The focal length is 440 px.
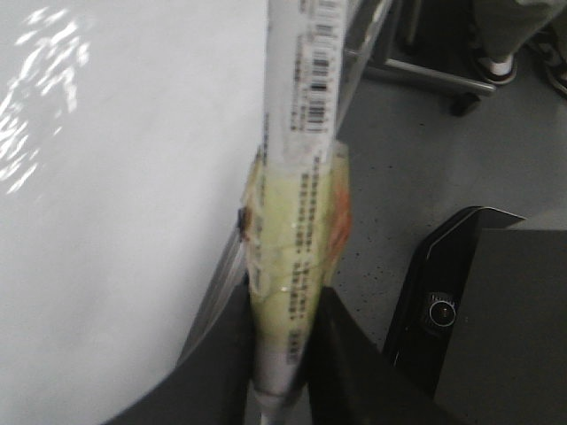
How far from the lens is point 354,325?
0.302ft

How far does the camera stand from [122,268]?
219 millimetres

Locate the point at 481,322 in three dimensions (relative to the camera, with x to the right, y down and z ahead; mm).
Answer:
(333, 216, 744)

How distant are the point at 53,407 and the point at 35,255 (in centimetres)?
7.2

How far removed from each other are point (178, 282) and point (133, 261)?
2.9cm

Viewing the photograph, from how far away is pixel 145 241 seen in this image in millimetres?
226

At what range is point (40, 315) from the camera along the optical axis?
19.6 centimetres

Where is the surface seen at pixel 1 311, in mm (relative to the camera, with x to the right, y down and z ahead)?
(-119, 49, 186)

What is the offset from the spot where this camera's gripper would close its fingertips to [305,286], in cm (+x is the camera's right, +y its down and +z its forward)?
(0.5, -1.2, -1.5)

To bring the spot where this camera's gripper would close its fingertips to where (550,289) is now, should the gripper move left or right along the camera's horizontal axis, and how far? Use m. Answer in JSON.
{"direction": "right", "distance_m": 0.363}

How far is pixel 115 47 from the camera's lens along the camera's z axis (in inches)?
8.18

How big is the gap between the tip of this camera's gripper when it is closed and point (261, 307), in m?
0.016

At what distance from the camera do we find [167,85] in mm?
226

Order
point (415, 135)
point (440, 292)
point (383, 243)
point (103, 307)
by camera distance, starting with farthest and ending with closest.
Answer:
point (415, 135), point (383, 243), point (440, 292), point (103, 307)

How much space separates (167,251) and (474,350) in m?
0.665

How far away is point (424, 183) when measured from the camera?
1.115 metres

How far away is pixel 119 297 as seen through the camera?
21.9cm

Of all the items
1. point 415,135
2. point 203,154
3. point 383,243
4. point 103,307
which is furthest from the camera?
point 415,135

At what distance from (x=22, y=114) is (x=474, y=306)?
2.580 feet

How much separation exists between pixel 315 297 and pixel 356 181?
3.428 feet

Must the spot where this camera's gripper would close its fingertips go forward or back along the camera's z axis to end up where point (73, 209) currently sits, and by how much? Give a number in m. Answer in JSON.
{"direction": "forward", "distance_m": 0.086}

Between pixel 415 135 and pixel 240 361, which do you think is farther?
pixel 415 135

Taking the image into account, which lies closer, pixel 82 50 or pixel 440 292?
pixel 82 50

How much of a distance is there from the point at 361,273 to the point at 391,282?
0.074 metres

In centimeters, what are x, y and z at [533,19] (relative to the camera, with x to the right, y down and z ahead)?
(43.7, -30.8, 77.2)

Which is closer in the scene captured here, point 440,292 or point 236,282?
point 236,282

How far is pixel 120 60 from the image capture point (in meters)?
0.210
